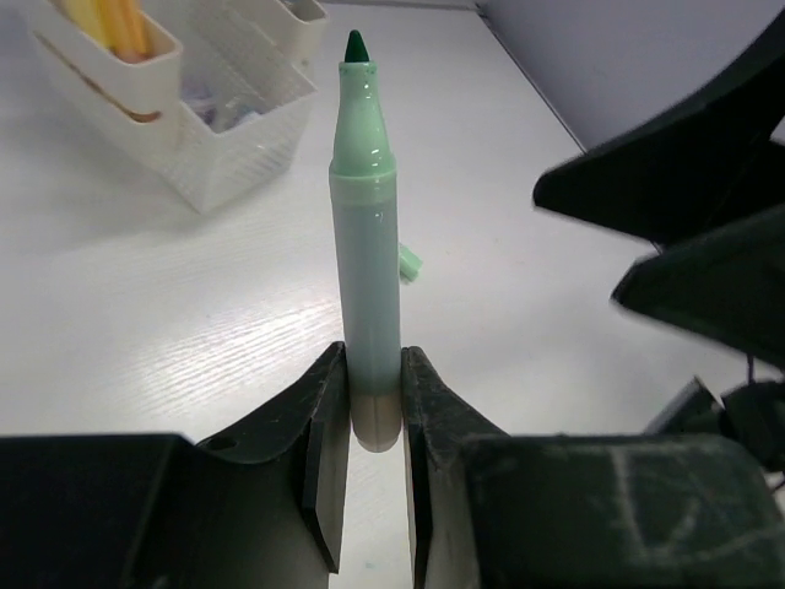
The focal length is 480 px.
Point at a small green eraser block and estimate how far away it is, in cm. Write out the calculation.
Position in the image: (410, 263)
Edge pixels: (410, 250), (412, 279)
Size in pixels = √((412 − 410)² + (279 − 250)²) = 29 px
Physical size ≈ 3.0 cm
Distance = focal length × physical size / size in pixels = 480 × 3.0 / 29 = 49.7 cm
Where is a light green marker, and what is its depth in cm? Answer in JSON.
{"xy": [363, 193], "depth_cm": 9.7}
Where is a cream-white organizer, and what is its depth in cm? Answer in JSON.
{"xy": [214, 42], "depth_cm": 45.5}
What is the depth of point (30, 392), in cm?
31.6
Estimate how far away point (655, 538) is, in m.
0.029
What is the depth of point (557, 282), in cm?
60.4
